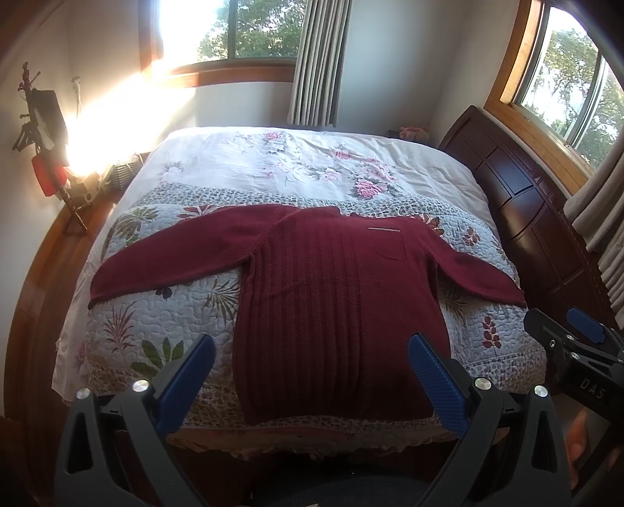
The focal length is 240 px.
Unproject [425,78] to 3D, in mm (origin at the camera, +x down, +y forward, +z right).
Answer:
(-1604, 1402, 968)

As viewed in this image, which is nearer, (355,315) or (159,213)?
(355,315)

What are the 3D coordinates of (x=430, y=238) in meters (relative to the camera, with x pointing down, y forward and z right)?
(-0.074, 0.602, 0.325)

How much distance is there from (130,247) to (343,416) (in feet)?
1.972

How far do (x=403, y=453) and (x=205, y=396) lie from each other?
0.990 m

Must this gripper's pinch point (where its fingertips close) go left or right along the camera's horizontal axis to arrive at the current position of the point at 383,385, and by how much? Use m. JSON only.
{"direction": "right", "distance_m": 0.134}

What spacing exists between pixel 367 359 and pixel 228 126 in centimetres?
212.6

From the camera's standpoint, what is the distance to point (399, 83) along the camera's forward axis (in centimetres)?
146.9

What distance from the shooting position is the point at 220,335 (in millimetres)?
411

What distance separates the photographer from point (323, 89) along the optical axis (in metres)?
1.461

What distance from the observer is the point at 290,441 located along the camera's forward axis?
0.521 m

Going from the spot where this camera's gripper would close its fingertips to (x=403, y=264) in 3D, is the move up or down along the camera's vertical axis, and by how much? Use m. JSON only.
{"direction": "up", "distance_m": 0.038}

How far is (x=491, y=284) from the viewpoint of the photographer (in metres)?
0.567

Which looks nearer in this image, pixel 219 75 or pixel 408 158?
pixel 408 158

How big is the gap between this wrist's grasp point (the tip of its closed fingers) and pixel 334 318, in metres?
0.302

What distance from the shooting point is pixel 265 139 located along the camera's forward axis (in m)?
1.191

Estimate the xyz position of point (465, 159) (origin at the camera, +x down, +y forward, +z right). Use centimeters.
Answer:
(-70.8, 124.0, 101.4)

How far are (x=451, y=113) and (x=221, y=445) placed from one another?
2.459 m

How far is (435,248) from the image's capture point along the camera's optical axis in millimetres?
588

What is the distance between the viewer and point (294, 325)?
412 mm

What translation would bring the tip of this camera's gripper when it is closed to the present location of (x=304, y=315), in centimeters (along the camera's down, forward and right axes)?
(5.4, 29.0, -1.5)

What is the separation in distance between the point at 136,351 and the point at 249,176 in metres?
0.877

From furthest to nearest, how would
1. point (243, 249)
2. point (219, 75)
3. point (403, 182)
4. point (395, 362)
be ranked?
point (219, 75), point (403, 182), point (243, 249), point (395, 362)

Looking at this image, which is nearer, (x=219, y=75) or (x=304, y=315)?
(x=304, y=315)

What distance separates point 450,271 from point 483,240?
243 mm

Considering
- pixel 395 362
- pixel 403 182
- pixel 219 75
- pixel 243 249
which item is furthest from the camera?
pixel 219 75

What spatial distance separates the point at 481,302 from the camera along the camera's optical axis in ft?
1.823
